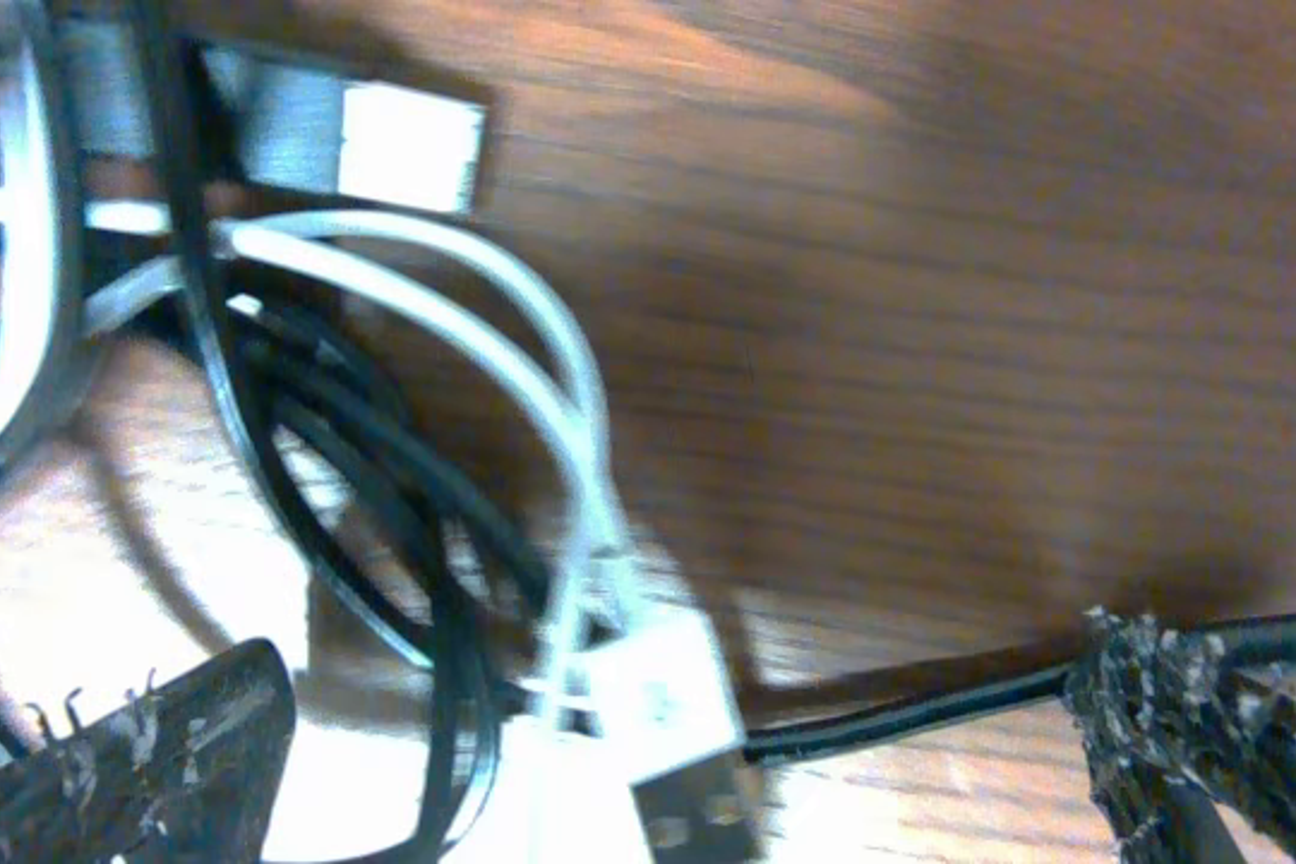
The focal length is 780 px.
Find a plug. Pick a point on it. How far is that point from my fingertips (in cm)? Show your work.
Where the fingertips would meet: at (658, 714), depth: about 9.5 cm
Plug: at (658, 685), depth: about 9.7 cm
Ahead = object depth - fingertip depth = 9.7 - 9.5 = 0.2 cm
Right of the fingertips: about 0.0 cm
Down from the fingertips: about -0.3 cm
Total distance = sqrt(ahead^2 + right^2 + down^2) = sqrt(0.2^2 + 0.0^2 + (-0.3)^2) = 0.4 cm
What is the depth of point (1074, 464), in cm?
9.4
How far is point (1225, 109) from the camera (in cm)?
8.6
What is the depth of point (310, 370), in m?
0.091
